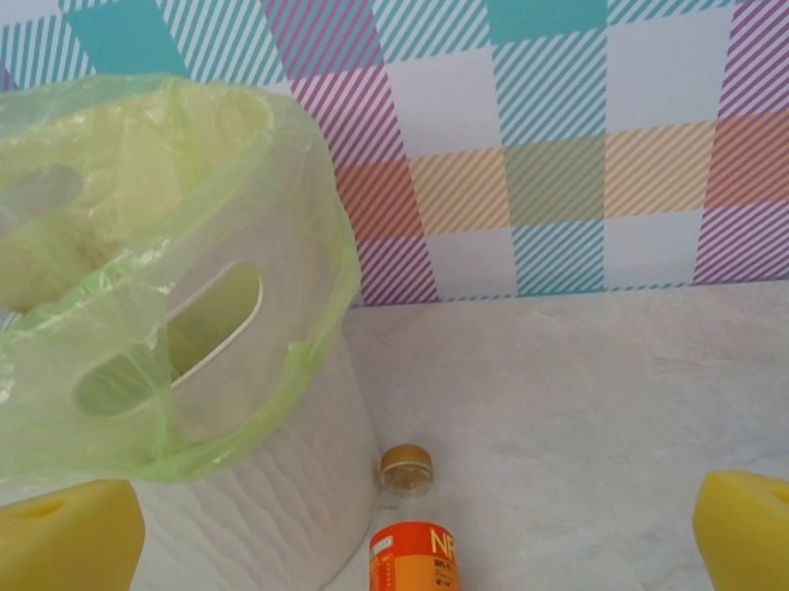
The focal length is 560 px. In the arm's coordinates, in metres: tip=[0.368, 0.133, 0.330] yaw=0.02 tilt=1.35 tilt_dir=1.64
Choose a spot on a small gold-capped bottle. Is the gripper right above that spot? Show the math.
Small gold-capped bottle: at (406, 467)
Spot straight below the gripper: below the image
Error right in the image: about -0.057 m
Error up in the image: about 0.191 m
Image right, in the arm's axes = (cos(yaw), sin(yaw)) = (cos(0.02), sin(0.02)) = (1.000, 0.020)
Image up, in the arm's axes = (-sin(yaw), cos(yaw)) = (-0.020, 1.000)
Move = error right * image right + error up * image up = -0.057 * (1.000, 0.020) + 0.191 * (-0.020, 1.000) = (-0.061, 0.190) m
Goal = tip + move = (0.368, 0.133) + (-0.061, 0.190) = (0.307, 0.323) m
Length of the move = sqrt((-0.061)^2 + 0.190^2) = 0.200 m
Lined up (within 0.02 m)? 0.200 >= 0.02, so no
